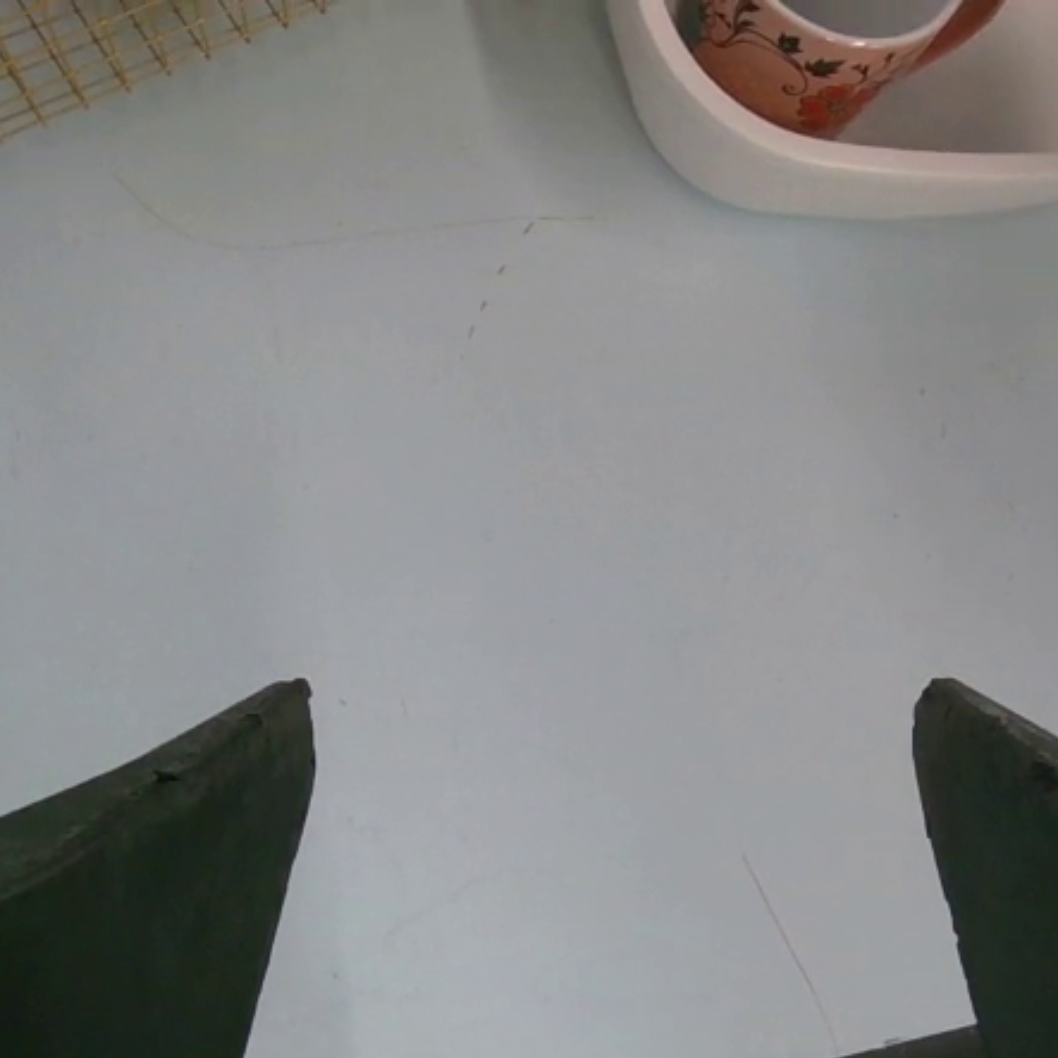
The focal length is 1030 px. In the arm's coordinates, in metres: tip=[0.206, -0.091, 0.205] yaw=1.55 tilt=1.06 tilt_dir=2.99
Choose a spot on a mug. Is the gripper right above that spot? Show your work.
Mug: pixel (803, 70)
Going straight down, the gripper lands at: (484, 735)
Offset right in the image ≈ 0.083 m
Offset up in the image ≈ 0.193 m
Image right, in the arm's axes = (cos(yaw), sin(yaw)) = (cos(1.55), sin(1.55)) = (0.021, 1.000)
Image up, in the arm's axes = (-sin(yaw), cos(yaw)) = (-1.000, 0.021)
Move = offset right * image right + offset up * image up = 0.083 * (0.021, 1.000) + 0.193 * (-1.000, 0.021) = (-0.191, 0.087) m
Target = tip + move = (0.206, -0.091) + (-0.191, 0.087) = (0.015, -0.004) m
Length of the move = sqrt((-0.191)^2 + 0.087^2) = 0.210 m
Lined up (within 0.02 m)? 0.210 >= 0.02, so no
